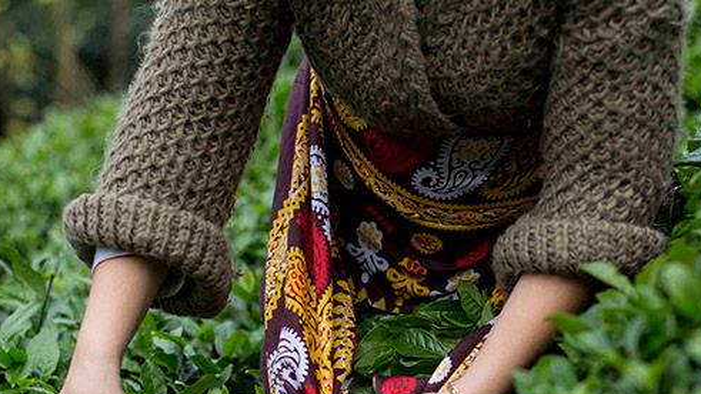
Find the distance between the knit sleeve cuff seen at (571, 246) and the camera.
Approx. 1.45 metres.
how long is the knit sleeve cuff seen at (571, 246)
Approx. 0.15 metres.
